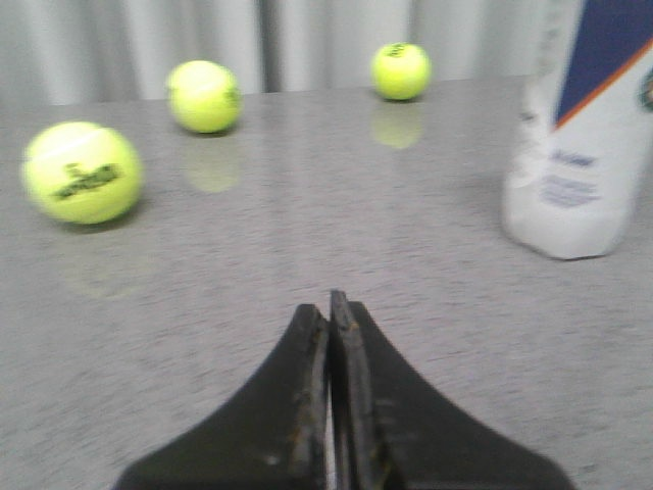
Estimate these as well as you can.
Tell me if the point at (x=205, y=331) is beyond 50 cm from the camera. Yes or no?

No

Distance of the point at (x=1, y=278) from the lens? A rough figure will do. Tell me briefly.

Maybe 29 cm.

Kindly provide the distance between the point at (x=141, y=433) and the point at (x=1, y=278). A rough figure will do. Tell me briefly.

~15 cm

